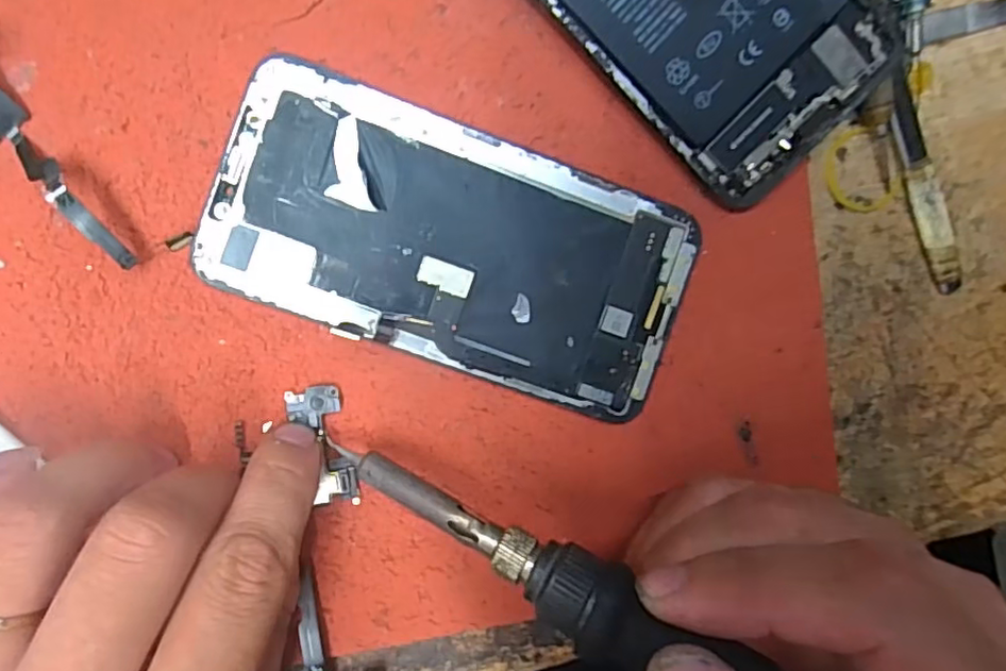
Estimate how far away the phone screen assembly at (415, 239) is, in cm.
19.2
